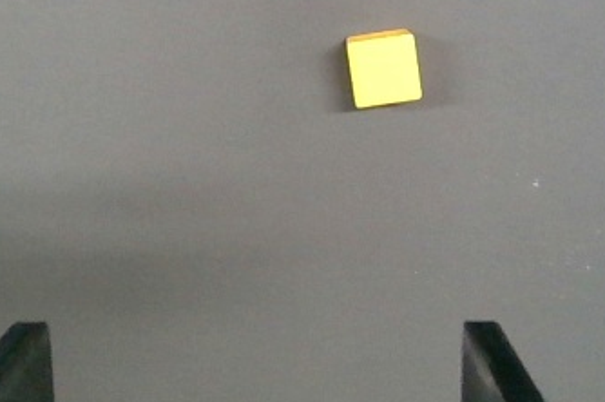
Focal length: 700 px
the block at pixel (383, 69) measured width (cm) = 5
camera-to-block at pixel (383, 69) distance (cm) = 52
